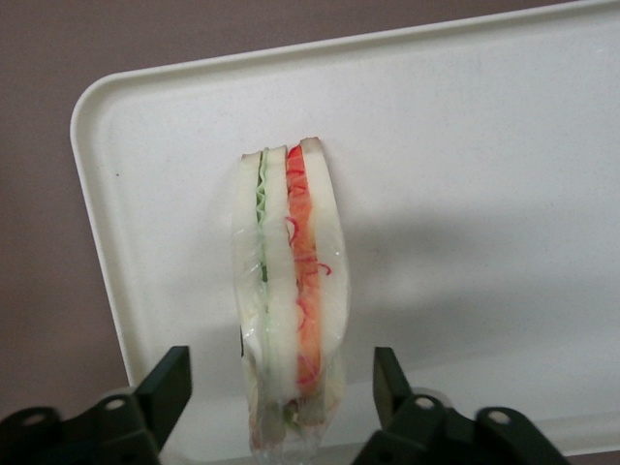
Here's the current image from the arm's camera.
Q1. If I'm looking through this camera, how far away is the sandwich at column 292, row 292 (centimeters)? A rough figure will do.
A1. 15 centimeters.

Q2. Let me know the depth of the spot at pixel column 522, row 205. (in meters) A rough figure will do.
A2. 0.22 meters.

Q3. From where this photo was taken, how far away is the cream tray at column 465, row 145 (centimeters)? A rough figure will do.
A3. 22 centimeters.

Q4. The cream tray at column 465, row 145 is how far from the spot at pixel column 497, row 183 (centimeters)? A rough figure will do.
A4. 3 centimeters.

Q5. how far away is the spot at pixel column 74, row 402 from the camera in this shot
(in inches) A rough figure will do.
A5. 10 inches.

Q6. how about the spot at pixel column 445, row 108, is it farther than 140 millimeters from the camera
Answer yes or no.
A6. Yes.

